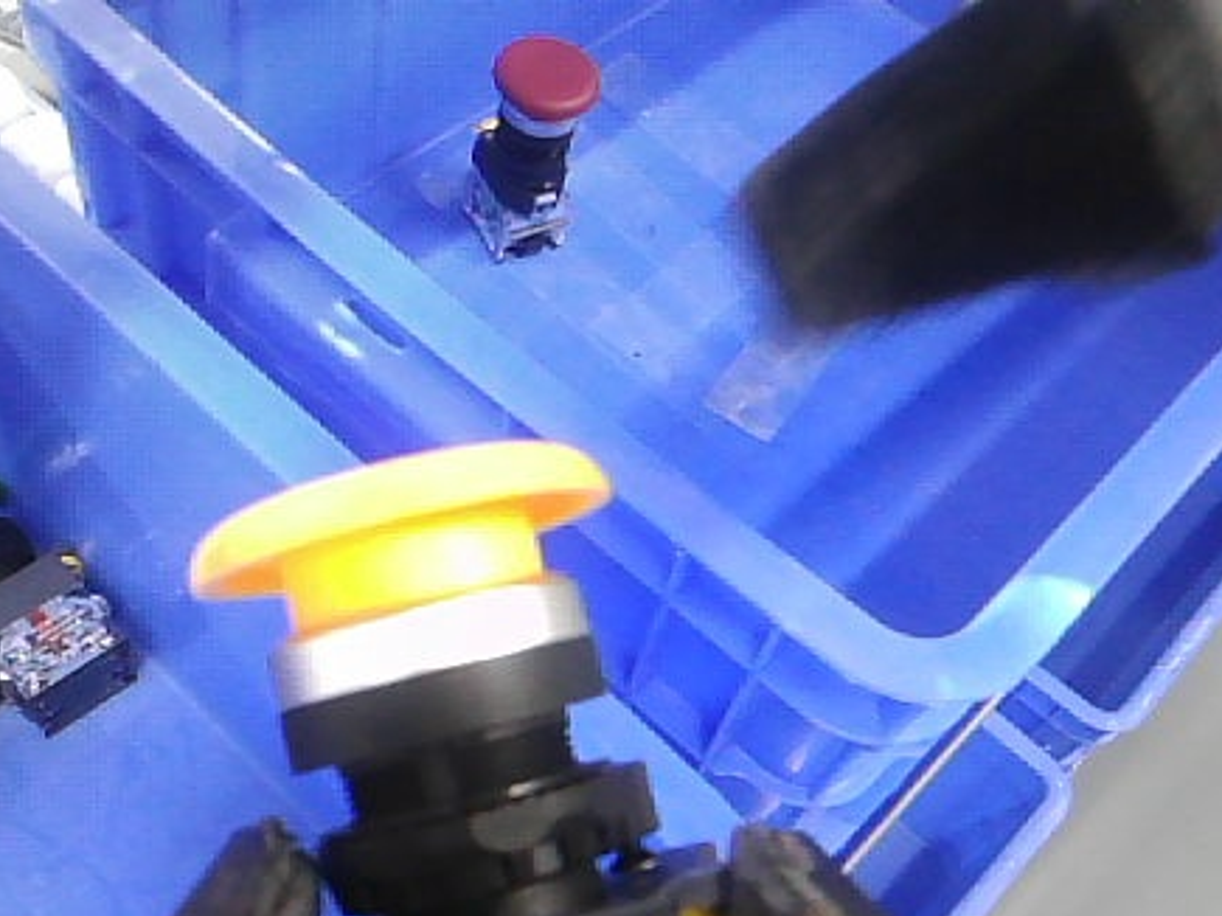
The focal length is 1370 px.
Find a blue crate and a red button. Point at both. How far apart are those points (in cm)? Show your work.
Blue crate: pixel (863, 526), depth ≈ 50.7 cm
Red button: pixel (546, 77), depth ≈ 48.7 cm
Gap in the image plane ≈ 19.6 cm
Depth gap = 50.7 − 48.7 = 2.0 cm
Distance = √(gap in the image plane² + depth gap²) = √(19.6² + 2.0²) = 19.7 cm
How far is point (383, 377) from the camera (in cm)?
32.2
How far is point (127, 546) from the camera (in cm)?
38.6
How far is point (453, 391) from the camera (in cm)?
31.4
